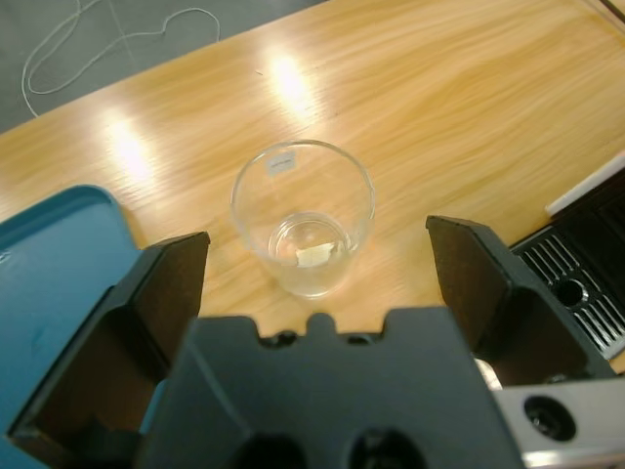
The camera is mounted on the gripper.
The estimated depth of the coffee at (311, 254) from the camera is 9 inches.
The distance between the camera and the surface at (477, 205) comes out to 9 inches.
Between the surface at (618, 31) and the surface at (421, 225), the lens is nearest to the surface at (421, 225).
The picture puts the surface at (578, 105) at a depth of 10 inches.
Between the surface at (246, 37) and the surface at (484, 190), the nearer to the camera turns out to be the surface at (484, 190).
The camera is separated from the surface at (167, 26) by 56 inches.
